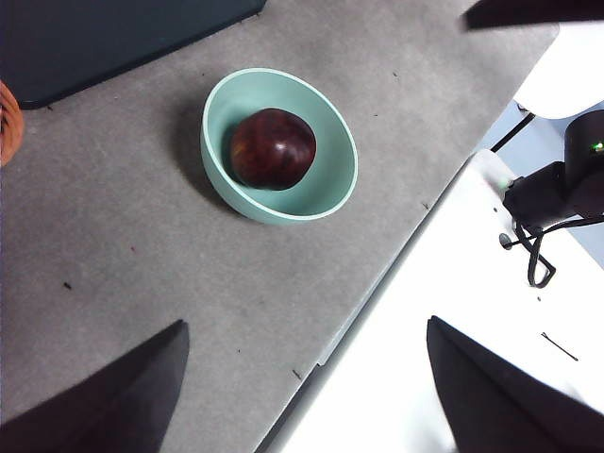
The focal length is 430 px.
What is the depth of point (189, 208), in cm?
31.0
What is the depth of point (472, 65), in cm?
57.3
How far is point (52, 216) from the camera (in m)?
0.264
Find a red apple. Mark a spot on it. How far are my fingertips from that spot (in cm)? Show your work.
Where the fingertips would meet: pixel (312, 329), depth ≈ 12.3 cm
Red apple: pixel (274, 142), depth ≈ 29.3 cm
Ahead = object depth - fingertip depth = 29.3 - 12.3 = 17.0 cm
Right of the fingertips ≈ -2.5 cm
Down from the fingertips ≈ -8.8 cm
Distance = sqrt(ahead^2 + right^2 + down^2) = sqrt(17.0^2 + (-2.5)^2 + (-8.8)^2) = 19.3 cm
